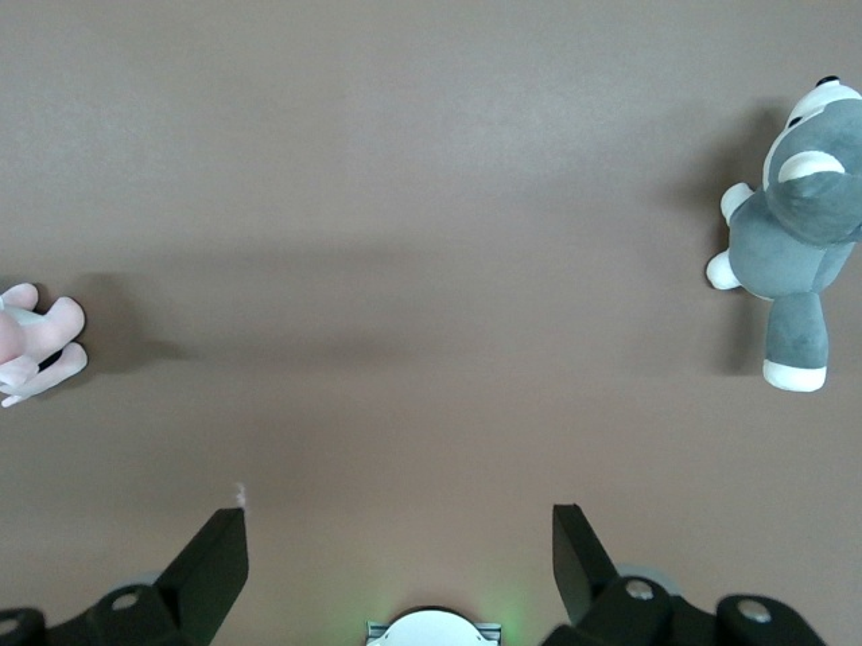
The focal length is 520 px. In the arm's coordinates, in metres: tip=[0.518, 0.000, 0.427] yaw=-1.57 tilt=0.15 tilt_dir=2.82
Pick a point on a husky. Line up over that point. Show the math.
Husky: pixel (792, 216)
Going straight down, the gripper lands at: (439, 278)
Error right in the picture ≈ 0.300 m
Error up in the picture ≈ 0.075 m
Picture right, in the arm's axes = (cos(yaw), sin(yaw)) = (cos(-1.57), sin(-1.57)) = (0.001, -1.000)
Picture up, in the arm's axes = (-sin(yaw), cos(yaw)) = (1.000, 0.001)
Move = error right · picture right + error up · picture up = 0.300 · (0.001, -1.000) + 0.075 · (1.000, 0.001) = (0.075, -0.300) m
New position = tip + move = (0.518, 0.000) + (0.075, -0.300) = (0.593, -0.300) m
Distance to move = √(0.075² + (-0.300)²) = 0.309 m
Already lined up (within 0.02 m)? 0.309 ≥ 0.02, so no
